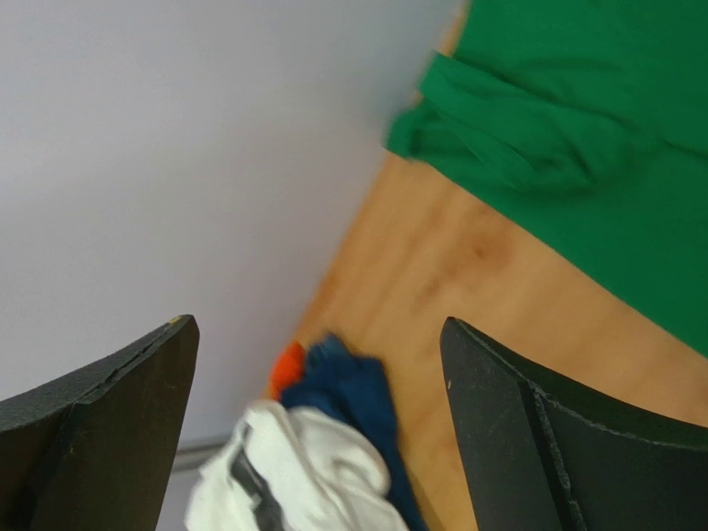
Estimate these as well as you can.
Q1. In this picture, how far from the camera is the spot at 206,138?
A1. ~38.2 cm.

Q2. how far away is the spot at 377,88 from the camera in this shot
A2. ~43.5 cm.

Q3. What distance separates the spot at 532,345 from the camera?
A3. ~35.9 cm.

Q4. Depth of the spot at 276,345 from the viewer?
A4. ~58.8 cm.

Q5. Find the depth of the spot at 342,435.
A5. ~43.1 cm.

